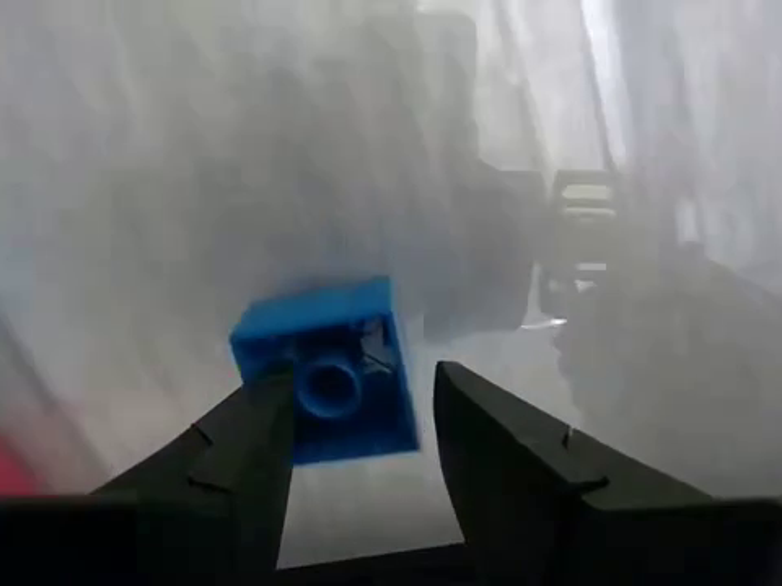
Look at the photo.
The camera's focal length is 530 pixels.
What is the lateral distance, with direction, from the gripper tips to the small blue square block at x=328, y=375? 0.9cm left
Along the viewing direction, how far away is the small blue square block at x=328, y=375? 10.6cm
Estimate the vertical offset, in the gripper's frame, from the end-effector axis to the small blue square block at x=328, y=375. 0.3cm up
